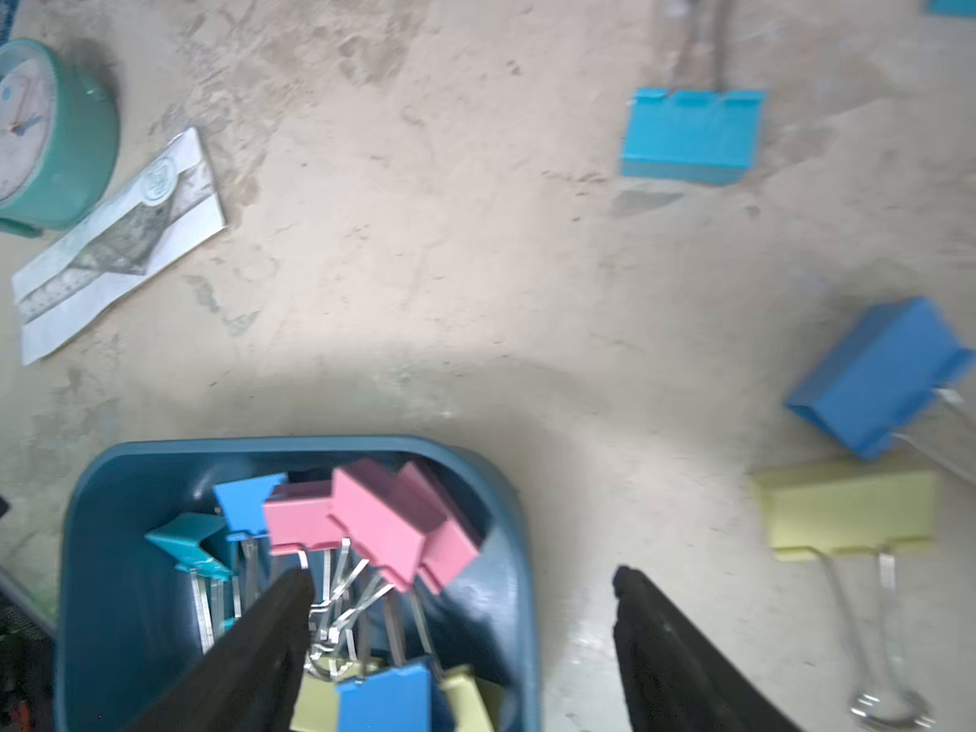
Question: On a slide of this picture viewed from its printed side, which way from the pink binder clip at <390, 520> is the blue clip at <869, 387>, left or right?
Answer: right

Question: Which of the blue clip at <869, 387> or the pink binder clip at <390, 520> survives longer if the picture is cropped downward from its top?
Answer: the pink binder clip

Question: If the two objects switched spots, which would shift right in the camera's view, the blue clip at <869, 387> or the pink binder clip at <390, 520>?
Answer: the pink binder clip

